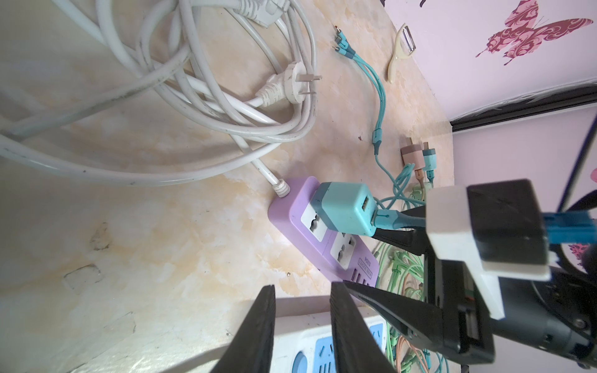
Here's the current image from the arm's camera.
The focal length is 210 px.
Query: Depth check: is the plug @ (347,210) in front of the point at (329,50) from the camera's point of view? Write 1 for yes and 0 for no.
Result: 1
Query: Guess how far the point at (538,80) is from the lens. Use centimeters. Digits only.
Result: 60.1
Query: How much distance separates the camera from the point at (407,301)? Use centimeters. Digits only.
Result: 16.2
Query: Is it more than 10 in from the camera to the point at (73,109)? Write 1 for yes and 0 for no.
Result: 0
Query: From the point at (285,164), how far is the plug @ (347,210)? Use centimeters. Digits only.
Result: 8.2
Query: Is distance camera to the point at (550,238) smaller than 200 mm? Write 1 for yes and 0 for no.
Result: 1
